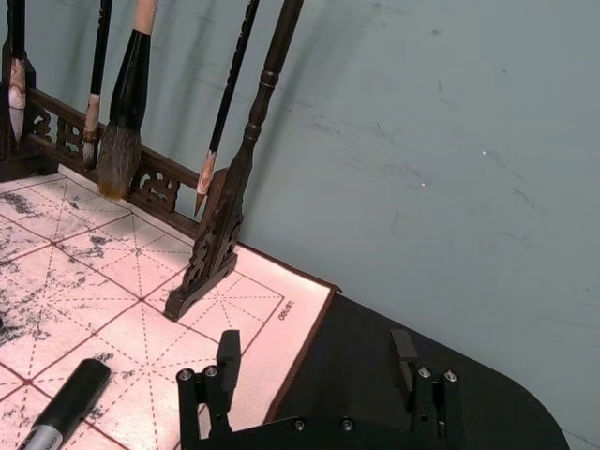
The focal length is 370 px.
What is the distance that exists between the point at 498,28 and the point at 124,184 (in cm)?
34.5

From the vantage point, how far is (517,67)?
0.315 metres

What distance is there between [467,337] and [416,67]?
0.938 feet

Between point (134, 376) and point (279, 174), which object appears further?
point (279, 174)

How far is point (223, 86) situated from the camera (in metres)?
0.395

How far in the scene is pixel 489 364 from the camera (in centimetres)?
40.5

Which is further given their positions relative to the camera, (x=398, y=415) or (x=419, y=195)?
(x=419, y=195)

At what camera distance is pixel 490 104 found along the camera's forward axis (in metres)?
0.329

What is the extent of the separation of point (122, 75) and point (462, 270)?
35.8 centimetres

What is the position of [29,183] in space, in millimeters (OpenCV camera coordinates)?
(-289, -45, 393)

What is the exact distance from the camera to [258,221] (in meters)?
0.429

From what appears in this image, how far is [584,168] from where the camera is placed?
0.323m

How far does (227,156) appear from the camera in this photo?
0.420 meters

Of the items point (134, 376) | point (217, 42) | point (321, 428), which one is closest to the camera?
point (321, 428)

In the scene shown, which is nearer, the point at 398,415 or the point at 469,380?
the point at 398,415

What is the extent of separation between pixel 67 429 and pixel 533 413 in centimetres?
38.2

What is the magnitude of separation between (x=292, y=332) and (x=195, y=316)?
0.089 meters

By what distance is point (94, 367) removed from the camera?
0.743ft

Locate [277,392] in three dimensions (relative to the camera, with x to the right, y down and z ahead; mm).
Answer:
(-15, 126, 276)

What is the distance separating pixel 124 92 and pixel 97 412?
223 mm

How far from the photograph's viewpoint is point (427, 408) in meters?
0.124

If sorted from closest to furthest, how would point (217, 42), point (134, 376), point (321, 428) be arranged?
point (321, 428) < point (134, 376) < point (217, 42)

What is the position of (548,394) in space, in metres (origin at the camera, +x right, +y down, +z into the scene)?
(0.272, 0.183, 0.396)
